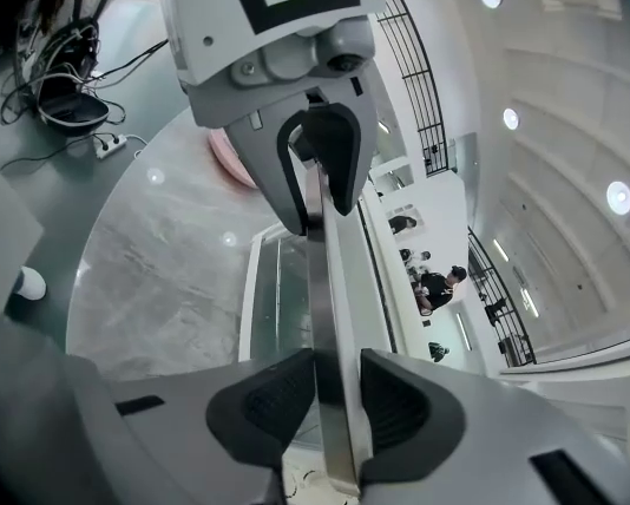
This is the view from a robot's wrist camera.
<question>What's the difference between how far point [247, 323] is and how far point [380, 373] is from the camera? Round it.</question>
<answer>8 inches</answer>
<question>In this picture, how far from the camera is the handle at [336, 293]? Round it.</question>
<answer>4 inches</answer>
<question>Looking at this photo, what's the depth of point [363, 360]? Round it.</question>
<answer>3 inches</answer>
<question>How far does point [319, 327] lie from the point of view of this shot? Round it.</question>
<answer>4 inches</answer>
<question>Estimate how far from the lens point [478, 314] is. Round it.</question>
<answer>128 inches</answer>
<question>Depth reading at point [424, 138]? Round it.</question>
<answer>153 inches</answer>
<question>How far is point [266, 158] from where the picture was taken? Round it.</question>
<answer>4 inches</answer>
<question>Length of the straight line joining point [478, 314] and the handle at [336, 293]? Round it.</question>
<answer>212 inches</answer>
